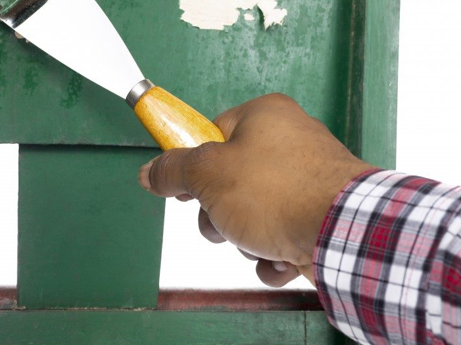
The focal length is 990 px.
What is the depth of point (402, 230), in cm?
42.3
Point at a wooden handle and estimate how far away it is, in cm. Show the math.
Pixel: (173, 121)
Edges: (137, 102), (223, 141)
Apparent size = √((223 − 137)² + (141 − 102)²) = 94 px
Real size ≈ 5.1 cm
Depth = focal length × real size ÷ apparent size = 990 × 5.1 ÷ 94 = 53.7 cm
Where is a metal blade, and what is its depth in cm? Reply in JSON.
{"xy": [80, 32], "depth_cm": 56.4}
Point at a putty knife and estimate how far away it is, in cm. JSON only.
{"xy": [79, 35], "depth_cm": 56.4}
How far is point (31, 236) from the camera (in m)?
0.61
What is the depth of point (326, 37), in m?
0.65
